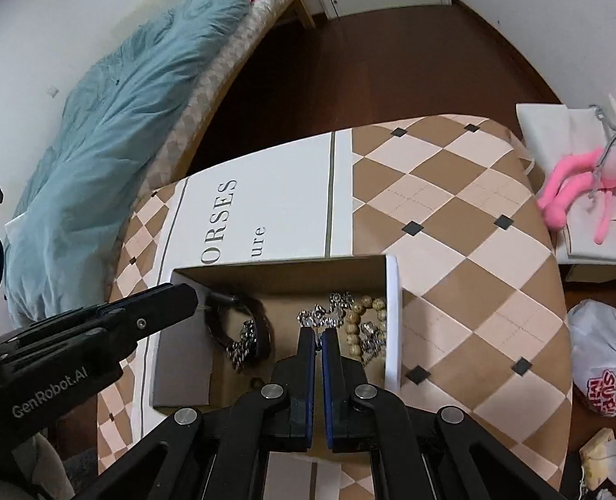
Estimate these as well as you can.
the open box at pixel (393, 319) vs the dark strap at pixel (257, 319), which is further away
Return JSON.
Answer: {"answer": "dark strap"}
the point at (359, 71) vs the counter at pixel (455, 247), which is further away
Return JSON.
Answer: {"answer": "point at (359, 71)"}
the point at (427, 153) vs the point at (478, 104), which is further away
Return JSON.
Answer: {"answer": "point at (478, 104)"}
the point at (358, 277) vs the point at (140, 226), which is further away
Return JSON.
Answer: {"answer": "point at (140, 226)"}
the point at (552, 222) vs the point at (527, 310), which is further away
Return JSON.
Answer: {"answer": "point at (552, 222)"}
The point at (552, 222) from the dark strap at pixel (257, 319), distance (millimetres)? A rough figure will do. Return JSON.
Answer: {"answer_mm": 475}
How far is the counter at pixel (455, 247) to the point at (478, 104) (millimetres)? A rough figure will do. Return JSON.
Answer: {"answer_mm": 925}
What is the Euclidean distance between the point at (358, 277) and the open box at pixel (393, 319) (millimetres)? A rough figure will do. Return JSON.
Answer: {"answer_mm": 55}
